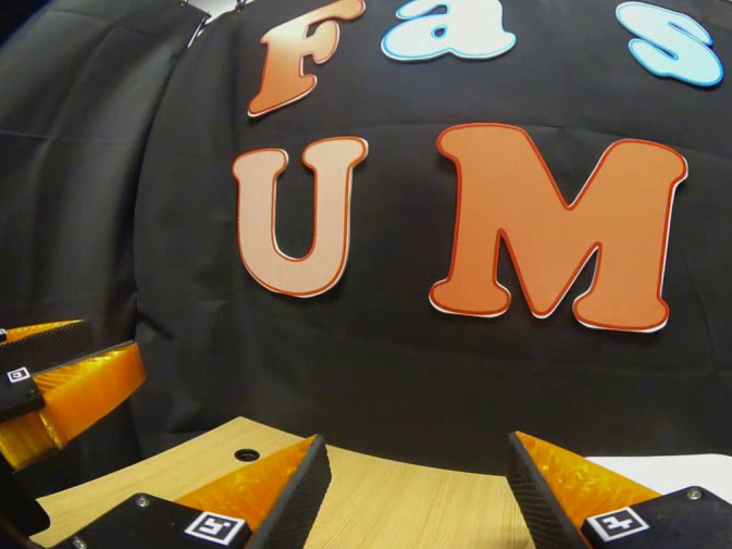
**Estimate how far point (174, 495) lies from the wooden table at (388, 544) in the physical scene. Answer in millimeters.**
Somewhere around 388 millimeters.

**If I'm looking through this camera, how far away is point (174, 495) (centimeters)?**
About 43.2 centimeters.

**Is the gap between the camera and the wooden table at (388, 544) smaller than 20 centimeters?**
nope

